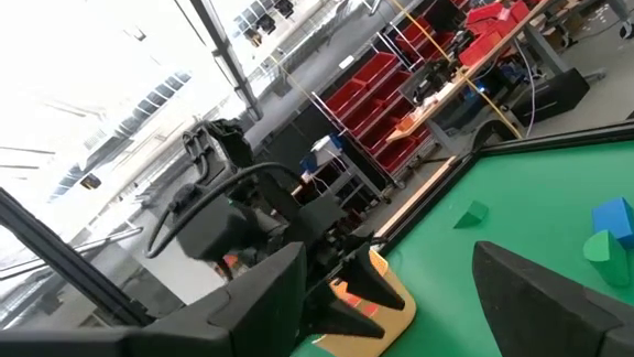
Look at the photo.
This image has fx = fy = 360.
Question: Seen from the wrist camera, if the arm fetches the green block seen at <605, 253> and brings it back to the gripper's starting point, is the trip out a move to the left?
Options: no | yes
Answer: no

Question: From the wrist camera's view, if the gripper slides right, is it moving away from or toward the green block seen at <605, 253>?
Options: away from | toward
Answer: toward

